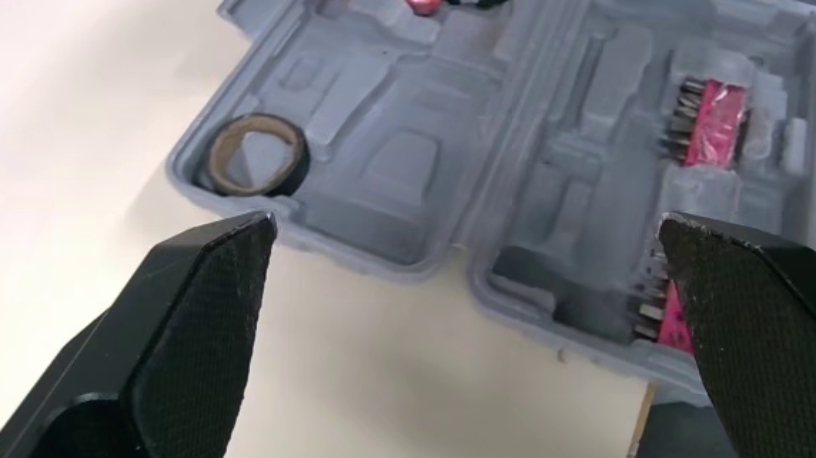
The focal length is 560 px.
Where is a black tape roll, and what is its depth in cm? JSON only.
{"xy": [288, 177], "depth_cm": 22.9}
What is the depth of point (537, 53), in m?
0.253
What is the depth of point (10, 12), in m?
0.316
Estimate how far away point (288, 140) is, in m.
0.239
